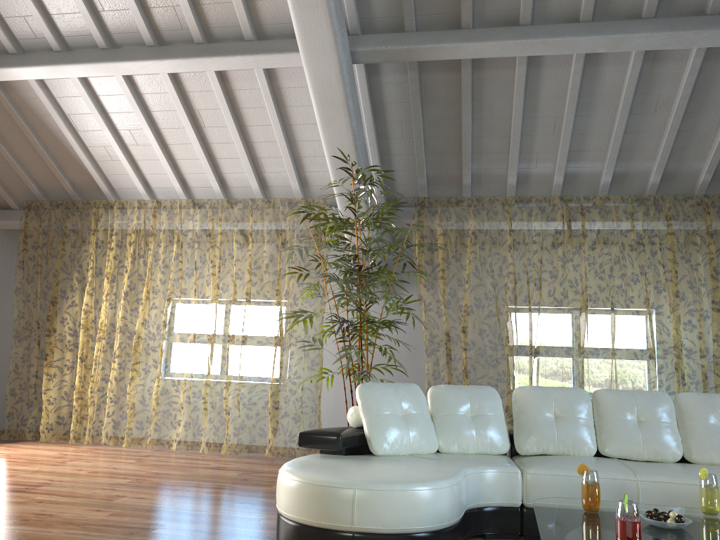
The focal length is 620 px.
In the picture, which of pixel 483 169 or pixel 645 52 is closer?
pixel 645 52

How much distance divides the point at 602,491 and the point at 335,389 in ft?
12.9

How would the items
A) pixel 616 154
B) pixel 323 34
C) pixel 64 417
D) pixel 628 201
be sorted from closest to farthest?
1. pixel 323 34
2. pixel 616 154
3. pixel 628 201
4. pixel 64 417

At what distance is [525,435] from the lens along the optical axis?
375 cm

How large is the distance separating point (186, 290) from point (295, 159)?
31.6 feet

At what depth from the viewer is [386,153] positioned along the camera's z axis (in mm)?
5913

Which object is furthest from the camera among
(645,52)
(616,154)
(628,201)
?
(628,201)

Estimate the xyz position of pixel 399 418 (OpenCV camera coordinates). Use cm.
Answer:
(23, 86, 360)

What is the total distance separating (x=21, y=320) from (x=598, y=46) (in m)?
16.1

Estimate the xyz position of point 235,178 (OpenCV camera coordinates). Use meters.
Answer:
(-1.29, -0.95, 6.43)

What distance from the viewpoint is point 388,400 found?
3625 millimetres

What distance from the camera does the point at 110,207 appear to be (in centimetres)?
1584

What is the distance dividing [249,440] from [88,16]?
10.3 metres

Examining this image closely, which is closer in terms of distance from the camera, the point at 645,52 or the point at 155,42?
the point at 645,52

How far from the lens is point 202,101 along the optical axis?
5.65m

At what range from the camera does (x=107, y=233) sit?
16.0m

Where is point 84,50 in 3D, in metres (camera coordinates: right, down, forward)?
(-2.36, -1.88, 5.33)

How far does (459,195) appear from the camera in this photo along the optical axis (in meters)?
6.26

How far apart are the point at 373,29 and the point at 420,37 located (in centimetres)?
41

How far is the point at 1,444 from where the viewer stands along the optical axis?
6.10m

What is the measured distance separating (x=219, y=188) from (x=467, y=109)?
2712 mm

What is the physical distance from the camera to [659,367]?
411 inches

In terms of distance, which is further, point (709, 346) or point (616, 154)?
point (709, 346)
